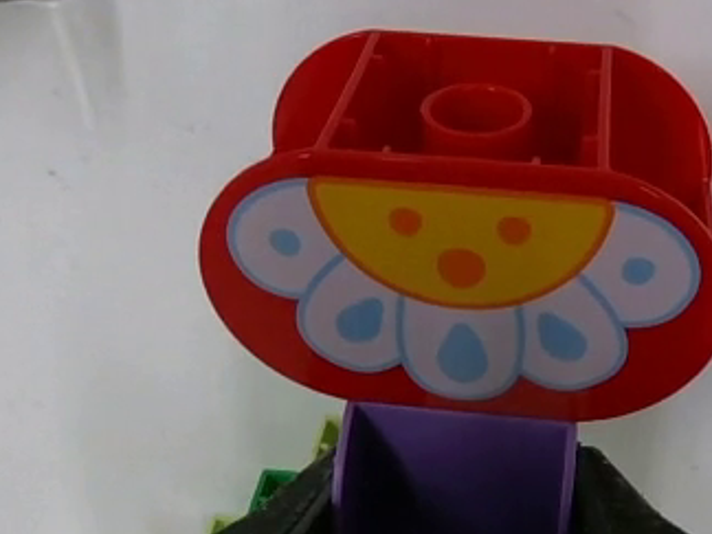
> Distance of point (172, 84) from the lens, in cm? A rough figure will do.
The distance from the camera to point (172, 84) is 19 cm.
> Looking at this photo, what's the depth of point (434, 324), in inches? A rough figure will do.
The depth of point (434, 324) is 4 in.
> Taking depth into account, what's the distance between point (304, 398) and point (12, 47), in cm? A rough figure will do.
The real-world distance between point (304, 398) and point (12, 47) is approximately 10 cm.
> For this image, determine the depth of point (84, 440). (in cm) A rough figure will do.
Looking through the camera, point (84, 440) is about 26 cm away.
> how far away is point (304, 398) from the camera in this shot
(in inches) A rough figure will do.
Point (304, 398) is at a depth of 8 in.
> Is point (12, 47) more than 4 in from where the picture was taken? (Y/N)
Y.
